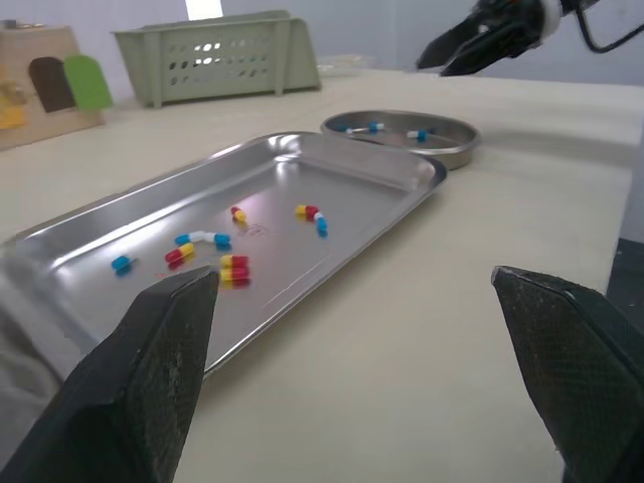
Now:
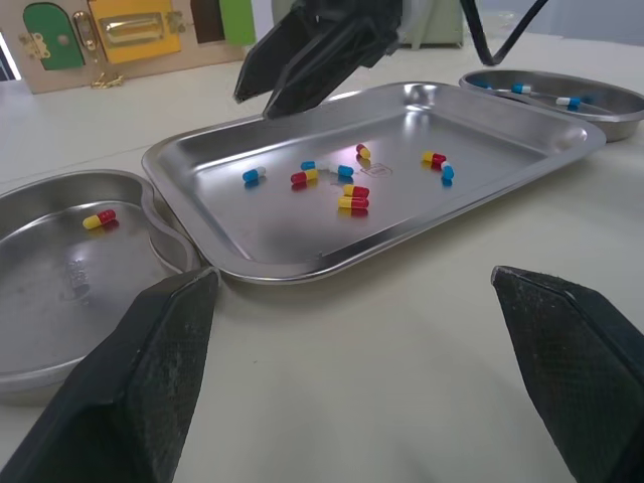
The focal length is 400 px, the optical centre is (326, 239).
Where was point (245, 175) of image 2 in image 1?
[114, 263]
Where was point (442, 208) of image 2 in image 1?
[317, 269]
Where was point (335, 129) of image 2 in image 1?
[207, 193]
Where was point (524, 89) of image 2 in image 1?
[379, 126]
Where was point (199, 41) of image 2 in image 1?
[47, 111]
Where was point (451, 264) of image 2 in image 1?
[335, 323]
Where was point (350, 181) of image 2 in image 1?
[229, 249]
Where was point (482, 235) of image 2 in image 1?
[360, 286]
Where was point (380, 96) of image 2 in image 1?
[248, 152]
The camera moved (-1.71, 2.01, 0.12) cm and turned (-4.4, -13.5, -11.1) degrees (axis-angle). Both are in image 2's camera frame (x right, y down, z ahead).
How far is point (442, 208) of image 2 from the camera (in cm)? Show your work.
Match in image 1: (317, 269)
Lens distortion: small
Without the rotation = (317, 269) rotated by (4.4, 13.5, 11.1) degrees = (409, 246)
Shift in y = 246 - 208 = 38 px
Pixels from centre = 246 - 239 = 7 px
Depth = (focal length * move down - pixels from centre * move ahead) / shift = (400 * 2.01 - 7 * 0.12) / 38 = (804 - 0.84) / 38 = 803.16 / 38 = 21.1 cm
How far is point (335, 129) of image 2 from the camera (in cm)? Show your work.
Match in image 1: (207, 193)
Lens distortion: small
Without the rotation = (207, 193) rotated by (4.4, 13.5, 11.1) degrees = (317, 151)
Shift in y = 151 - 129 = 22 px
Pixels from centre = 151 - 239 = -88 px
Depth = (focal length * move down - pixels from centre * move ahead) / shift = (400 * 2.01 - (-88) * 0.12) / 22 = (804 - (-10.56)) / 22 = 814.56 / 22 = 37.0 cm
